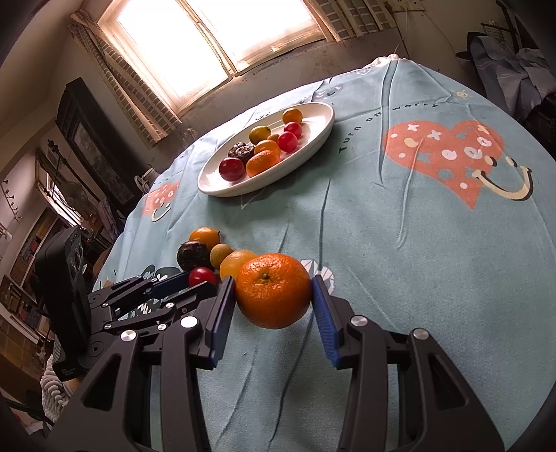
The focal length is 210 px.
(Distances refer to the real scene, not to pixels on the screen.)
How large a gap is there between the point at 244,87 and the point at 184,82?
463 mm

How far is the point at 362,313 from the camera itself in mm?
117

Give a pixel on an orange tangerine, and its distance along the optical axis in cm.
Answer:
[273, 290], 10.5 cm

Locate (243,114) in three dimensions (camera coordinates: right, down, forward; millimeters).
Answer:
(-116, -400, 682)

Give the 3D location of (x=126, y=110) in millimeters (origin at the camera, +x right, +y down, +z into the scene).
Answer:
(-914, -714, 926)

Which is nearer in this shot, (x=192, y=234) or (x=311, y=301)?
(x=311, y=301)

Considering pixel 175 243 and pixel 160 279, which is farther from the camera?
pixel 175 243

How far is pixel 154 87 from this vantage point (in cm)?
103.1

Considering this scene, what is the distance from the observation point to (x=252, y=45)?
0.818m

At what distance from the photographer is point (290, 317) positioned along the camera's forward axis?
106 mm

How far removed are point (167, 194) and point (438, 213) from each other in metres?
0.538

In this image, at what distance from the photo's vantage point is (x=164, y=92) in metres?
1.119

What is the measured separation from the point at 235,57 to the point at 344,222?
46.60 inches

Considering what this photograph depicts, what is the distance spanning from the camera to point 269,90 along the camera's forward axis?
995 mm

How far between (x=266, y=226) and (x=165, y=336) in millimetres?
172

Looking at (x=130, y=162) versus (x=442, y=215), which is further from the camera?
(x=130, y=162)

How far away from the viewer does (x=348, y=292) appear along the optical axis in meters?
0.133

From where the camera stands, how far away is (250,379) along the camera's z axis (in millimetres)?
123
